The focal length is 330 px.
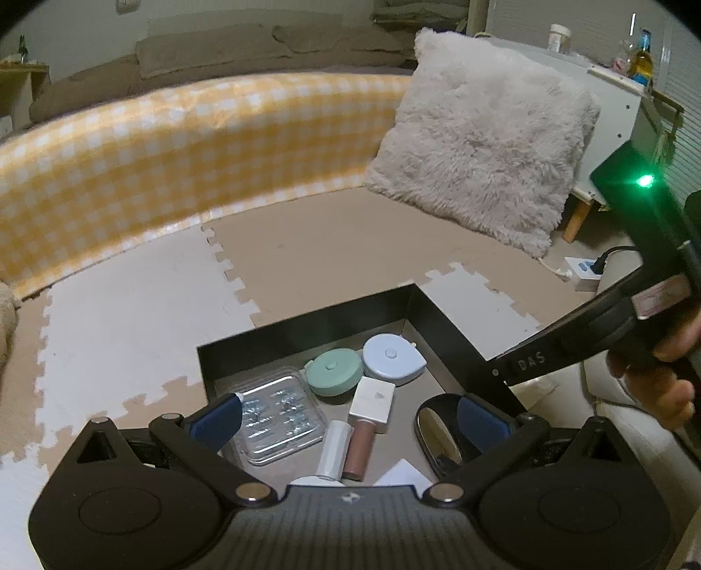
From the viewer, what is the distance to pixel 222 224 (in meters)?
0.481

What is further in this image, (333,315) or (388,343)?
(388,343)

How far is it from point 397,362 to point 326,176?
42.1cm

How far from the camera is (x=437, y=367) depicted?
11.51 inches

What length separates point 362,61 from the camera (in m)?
1.383

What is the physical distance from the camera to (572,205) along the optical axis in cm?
55.2

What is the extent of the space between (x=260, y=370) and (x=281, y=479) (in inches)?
3.77

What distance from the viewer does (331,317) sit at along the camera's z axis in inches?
10.86

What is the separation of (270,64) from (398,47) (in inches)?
33.53

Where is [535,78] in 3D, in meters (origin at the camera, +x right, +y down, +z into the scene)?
(0.304, -0.395, 0.359)

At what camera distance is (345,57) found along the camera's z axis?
1327 millimetres

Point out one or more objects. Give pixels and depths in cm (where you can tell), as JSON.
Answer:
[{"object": "green case", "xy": [335, 372], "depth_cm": 27.3}, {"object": "compact mirror", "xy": [436, 432]}]

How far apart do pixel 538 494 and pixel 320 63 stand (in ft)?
5.988

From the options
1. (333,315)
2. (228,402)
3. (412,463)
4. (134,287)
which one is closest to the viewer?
(228,402)

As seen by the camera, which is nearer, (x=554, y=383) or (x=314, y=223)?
(x=554, y=383)

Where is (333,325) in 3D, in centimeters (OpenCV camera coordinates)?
(-1.4, 0.5, 28.3)

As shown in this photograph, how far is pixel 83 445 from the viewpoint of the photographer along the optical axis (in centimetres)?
6.5

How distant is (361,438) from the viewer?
236 millimetres
